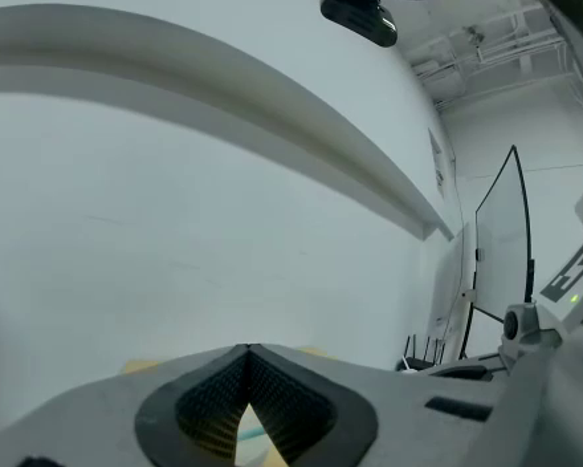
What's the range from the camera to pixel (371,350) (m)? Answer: It's roughly 1.037m from the lens.
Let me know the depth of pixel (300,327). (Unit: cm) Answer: That's 67.3cm.
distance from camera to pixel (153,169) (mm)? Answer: Around 393mm.
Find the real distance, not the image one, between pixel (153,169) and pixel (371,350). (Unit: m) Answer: Around 1.311m.
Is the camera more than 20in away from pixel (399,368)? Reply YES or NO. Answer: YES
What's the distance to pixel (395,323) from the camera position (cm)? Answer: About 124.8cm from the camera.
